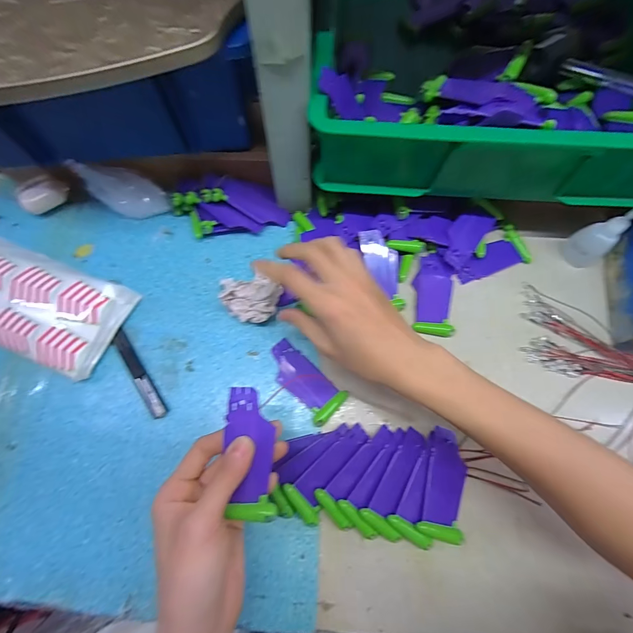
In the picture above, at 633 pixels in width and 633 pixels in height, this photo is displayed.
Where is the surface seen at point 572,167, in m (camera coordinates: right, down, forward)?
(0.231, -0.134, 0.289)

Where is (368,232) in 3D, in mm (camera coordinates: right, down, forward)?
(57, -93, 355)

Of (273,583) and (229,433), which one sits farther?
(273,583)

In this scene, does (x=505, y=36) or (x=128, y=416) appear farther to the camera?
(x=505, y=36)

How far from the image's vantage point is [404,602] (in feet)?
0.87

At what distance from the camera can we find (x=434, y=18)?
1.339ft

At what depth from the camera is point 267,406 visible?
12.55 inches

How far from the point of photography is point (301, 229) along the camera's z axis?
378 millimetres

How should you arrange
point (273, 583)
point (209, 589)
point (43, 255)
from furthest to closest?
point (43, 255)
point (273, 583)
point (209, 589)

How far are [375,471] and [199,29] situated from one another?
0.39 meters

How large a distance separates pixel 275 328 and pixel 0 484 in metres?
0.29

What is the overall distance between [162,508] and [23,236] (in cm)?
37.0

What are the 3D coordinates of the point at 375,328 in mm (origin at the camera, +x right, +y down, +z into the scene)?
(43, 9, 237)

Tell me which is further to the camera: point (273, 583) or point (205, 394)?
point (205, 394)

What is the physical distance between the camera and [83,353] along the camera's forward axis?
1.035ft

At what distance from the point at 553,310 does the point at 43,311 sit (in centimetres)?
53.4

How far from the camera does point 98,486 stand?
0.30 m

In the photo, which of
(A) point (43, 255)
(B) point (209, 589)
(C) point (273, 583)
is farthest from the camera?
(A) point (43, 255)

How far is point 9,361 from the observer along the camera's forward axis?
1.113ft

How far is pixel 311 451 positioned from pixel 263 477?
75mm

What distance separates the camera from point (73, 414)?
1.048 ft

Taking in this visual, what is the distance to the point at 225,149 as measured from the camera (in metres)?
0.35

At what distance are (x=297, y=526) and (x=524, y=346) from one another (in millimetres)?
290
